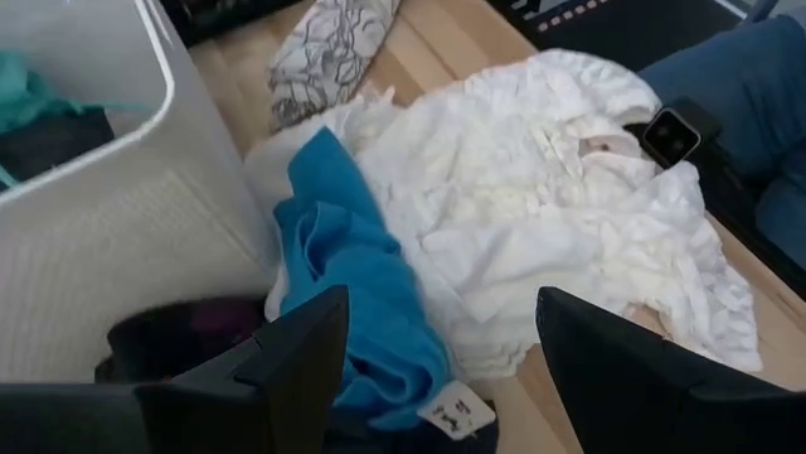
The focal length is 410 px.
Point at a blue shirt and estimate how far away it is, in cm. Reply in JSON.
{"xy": [346, 273], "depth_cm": 26.1}
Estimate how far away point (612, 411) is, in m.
0.072
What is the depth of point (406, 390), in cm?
23.9
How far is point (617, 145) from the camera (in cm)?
36.8
